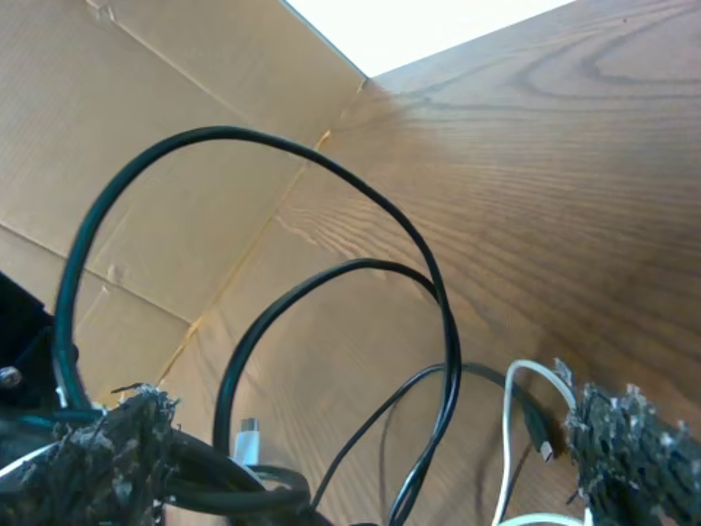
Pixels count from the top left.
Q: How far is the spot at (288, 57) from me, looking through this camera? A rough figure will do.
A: 89 cm
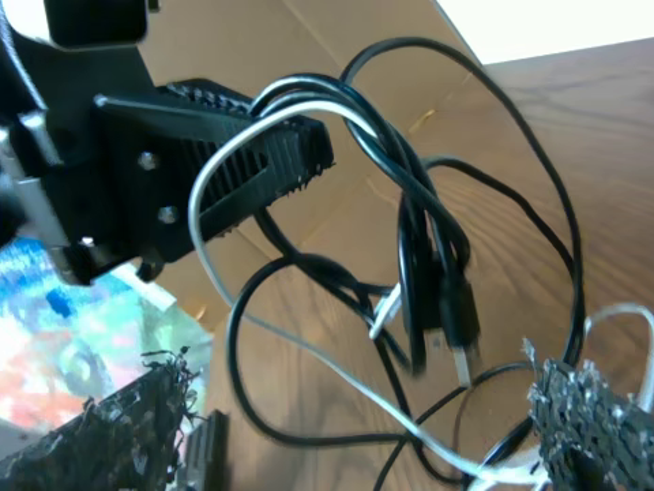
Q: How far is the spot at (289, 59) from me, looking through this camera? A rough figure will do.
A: 85 cm
